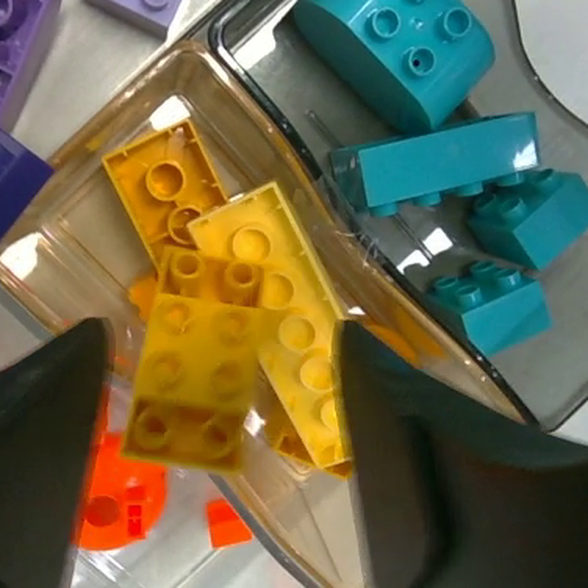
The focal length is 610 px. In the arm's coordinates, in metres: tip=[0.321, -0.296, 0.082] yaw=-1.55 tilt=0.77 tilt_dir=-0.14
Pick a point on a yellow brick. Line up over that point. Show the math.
Yellow brick: at (168, 185)
Going straight down, the gripper lands at: (217, 327)
Gap right in the picture ~ -0.010 m
Gap up in the picture ~ 0.036 m
Picture right, in the arm's axes = (cos(yaw), sin(yaw)) = (cos(-1.55), sin(-1.55)) = (0.021, -1.000)
Picture up, in the arm's axes = (-sin(yaw), cos(yaw)) = (1.000, 0.021)
Move = gap right * picture right + gap up * picture up = -0.010 * (0.021, -1.000) + 0.036 * (1.000, 0.021) = (0.036, 0.011) m
Target = tip + move = (0.321, -0.296) + (0.036, 0.011) = (0.357, -0.285) m
Distance to move = sqrt(0.036**2 + 0.011**2) = 0.038 m
Lined up to begin with (within 0.02 m)? 0.038 >= 0.02, so no
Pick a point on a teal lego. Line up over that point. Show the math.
Teal lego: at (380, 17)
Going straight down, the gripper lands at: (217, 327)
Gap right in the picture ~ 0.054 m
Gap up in the picture ~ 0.086 m
Picture right, in the arm's axes = (cos(yaw), sin(yaw)) = (cos(-1.55), sin(-1.55)) = (0.021, -1.000)
Picture up, in the arm's axes = (-sin(yaw), cos(yaw)) = (1.000, 0.021)
Move = gap right * picture right + gap up * picture up = 0.054 * (0.021, -1.000) + 0.086 * (1.000, 0.021) = (0.087, -0.052) m
Target = tip + move = (0.321, -0.296) + (0.087, -0.052) = (0.408, -0.348) m
Distance to move = sqrt(0.087**2 + (-0.052)**2) = 0.101 m
Lined up to begin with (within 0.02 m)? 0.101 >= 0.02, so no
